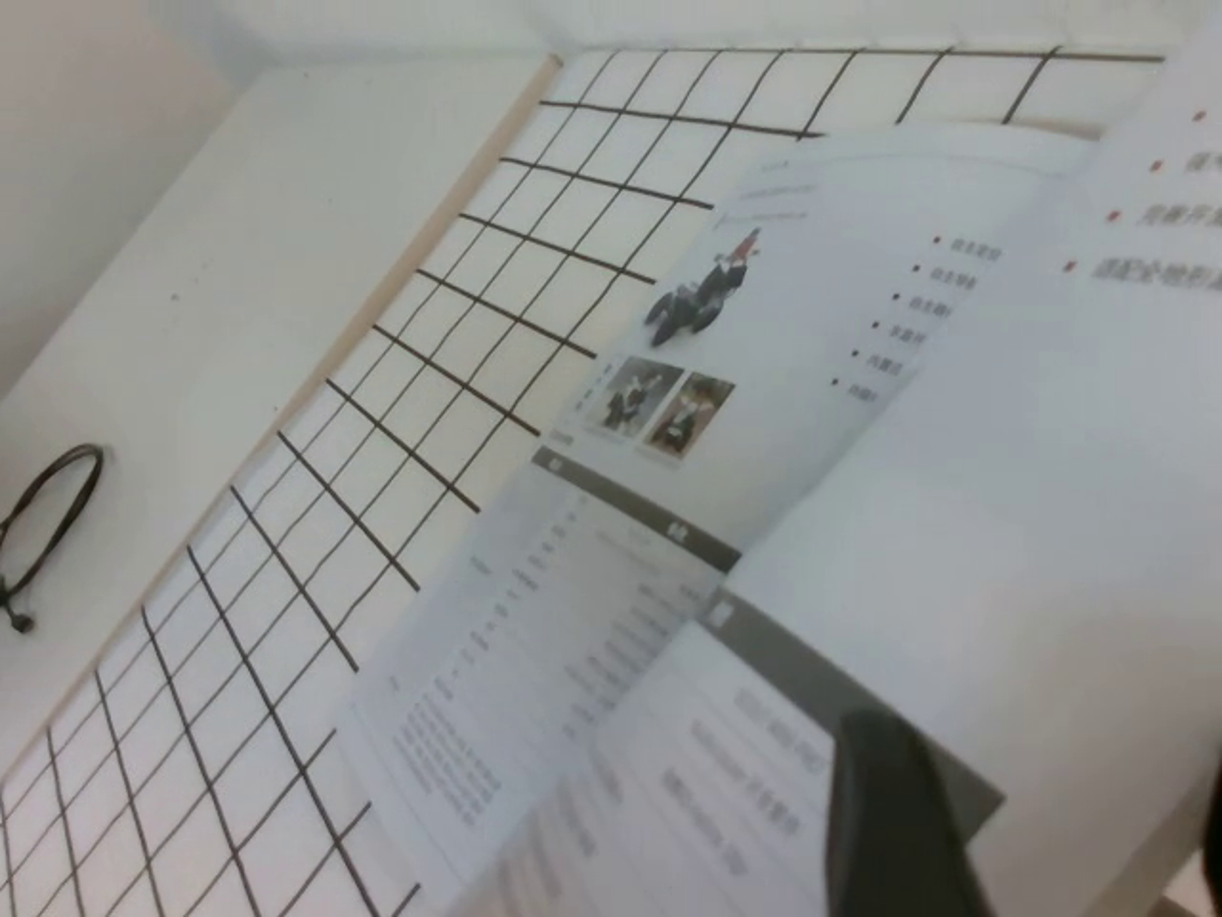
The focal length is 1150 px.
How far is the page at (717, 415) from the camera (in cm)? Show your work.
Real span: about 29.8 cm
Edges: (389, 829), (945, 129)
Span in the image = sqrt((945 - 389)^2 + (829 - 129)^2) = 894 px
Distance from the camera = focal length * real span / span in the image = 1150 * 29.8 / 894 = 38.3 cm
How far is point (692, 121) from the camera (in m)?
0.552
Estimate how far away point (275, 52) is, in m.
1.142
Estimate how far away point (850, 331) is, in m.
0.357
